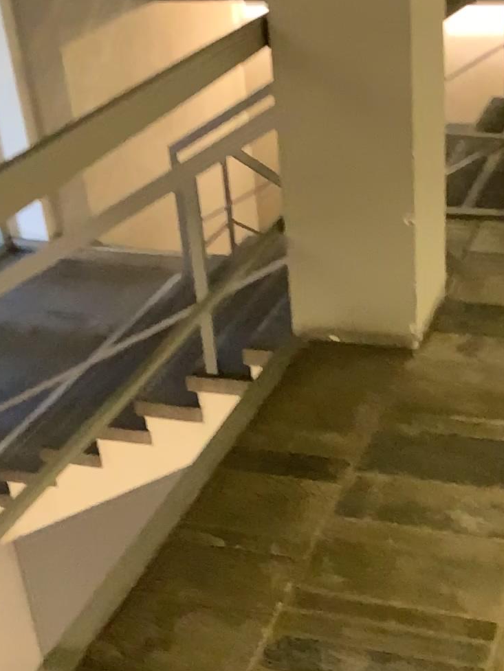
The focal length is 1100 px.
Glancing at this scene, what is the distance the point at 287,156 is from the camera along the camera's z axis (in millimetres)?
2975

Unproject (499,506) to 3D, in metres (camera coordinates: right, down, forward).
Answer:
(0.55, 0.38, 2.38)

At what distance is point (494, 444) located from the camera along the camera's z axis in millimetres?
2609

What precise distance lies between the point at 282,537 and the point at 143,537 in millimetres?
302

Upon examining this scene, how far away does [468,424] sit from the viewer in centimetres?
271

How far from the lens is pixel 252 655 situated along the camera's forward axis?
6.68ft

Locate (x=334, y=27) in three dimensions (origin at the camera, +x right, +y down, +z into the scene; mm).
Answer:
(206, -762, 2753)

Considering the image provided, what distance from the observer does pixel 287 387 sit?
2951mm

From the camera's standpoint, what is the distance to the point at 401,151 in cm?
285

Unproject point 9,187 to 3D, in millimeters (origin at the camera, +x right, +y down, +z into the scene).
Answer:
(-405, -248, 1894)

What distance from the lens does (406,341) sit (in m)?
3.09

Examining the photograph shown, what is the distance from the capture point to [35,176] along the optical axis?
1953 millimetres

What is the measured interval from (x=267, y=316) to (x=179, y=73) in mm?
2333

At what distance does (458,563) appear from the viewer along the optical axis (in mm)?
2219
